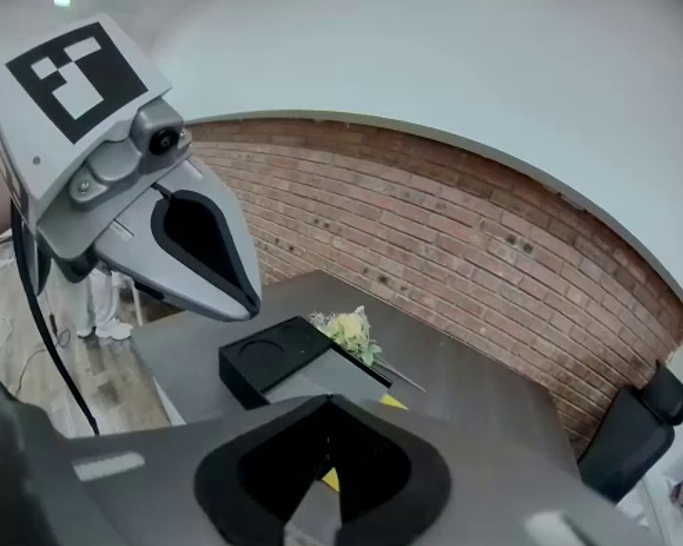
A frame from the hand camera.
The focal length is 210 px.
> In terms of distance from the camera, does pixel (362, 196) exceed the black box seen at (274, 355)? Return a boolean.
True
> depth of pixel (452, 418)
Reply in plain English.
Pixel (452, 418) lies at roughly 405 mm from the camera.
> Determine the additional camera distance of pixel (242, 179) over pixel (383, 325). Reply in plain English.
Pixel (242, 179) sits deeper in the scene than pixel (383, 325), by 476 mm.
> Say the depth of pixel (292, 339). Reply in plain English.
Seen from the camera, pixel (292, 339) lies at a depth of 392 mm.
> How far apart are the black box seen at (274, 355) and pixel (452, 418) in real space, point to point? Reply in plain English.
The direct distance between the black box seen at (274, 355) and pixel (452, 418) works out to 447 mm.
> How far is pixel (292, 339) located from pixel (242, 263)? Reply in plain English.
The straight-line distance between pixel (292, 339) and pixel (242, 263) is 294 mm.
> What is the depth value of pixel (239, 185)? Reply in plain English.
From the lens, pixel (239, 185) is about 1216 mm away.
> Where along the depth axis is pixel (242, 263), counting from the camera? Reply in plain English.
In this image, the depth of pixel (242, 263) is roughly 134 mm.
